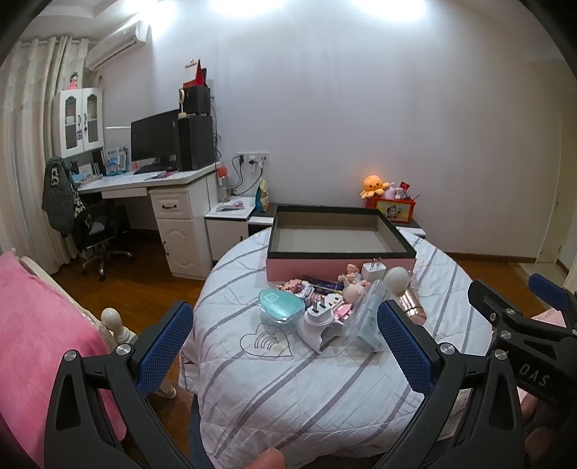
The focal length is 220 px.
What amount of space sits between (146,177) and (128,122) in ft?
2.90

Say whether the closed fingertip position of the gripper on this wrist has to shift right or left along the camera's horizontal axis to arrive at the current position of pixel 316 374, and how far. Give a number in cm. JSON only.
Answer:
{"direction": "right", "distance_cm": 4.0}

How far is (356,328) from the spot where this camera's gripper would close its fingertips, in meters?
0.18

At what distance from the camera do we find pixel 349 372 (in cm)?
22.5

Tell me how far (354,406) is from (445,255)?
0.45m

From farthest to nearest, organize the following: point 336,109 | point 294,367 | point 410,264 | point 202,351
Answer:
point 336,109 > point 410,264 > point 202,351 > point 294,367

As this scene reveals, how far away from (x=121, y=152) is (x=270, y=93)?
5.098 feet

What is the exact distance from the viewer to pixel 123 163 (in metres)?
1.68

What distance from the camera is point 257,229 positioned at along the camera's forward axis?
142.3 cm

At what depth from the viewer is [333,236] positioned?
0.54m

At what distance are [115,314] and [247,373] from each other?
0.51 m

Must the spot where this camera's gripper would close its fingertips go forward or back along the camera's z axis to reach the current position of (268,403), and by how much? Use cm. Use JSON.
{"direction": "forward", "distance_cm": 6.6}

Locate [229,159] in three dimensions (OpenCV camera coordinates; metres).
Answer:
(-0.406, -0.596, 1.596)

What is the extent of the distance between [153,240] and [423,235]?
234.9cm

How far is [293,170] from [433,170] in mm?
1113

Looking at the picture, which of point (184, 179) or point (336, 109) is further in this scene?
point (336, 109)

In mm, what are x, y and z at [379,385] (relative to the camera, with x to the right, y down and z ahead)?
(114, 175, 202)

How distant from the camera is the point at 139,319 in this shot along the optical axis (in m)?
1.10

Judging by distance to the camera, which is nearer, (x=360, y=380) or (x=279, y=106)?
(x=360, y=380)

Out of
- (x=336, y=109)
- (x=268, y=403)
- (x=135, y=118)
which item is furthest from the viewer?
(x=135, y=118)

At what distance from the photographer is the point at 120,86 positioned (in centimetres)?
136.5

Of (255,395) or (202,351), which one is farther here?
(202,351)

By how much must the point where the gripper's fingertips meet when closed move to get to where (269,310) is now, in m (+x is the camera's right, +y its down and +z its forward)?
(-0.017, 0.063, 0.157)

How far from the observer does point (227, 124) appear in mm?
1480

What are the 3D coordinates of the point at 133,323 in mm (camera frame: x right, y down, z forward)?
(-915, 527, 1063)

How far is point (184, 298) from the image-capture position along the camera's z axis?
131.1 cm

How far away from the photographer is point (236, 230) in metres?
1.43
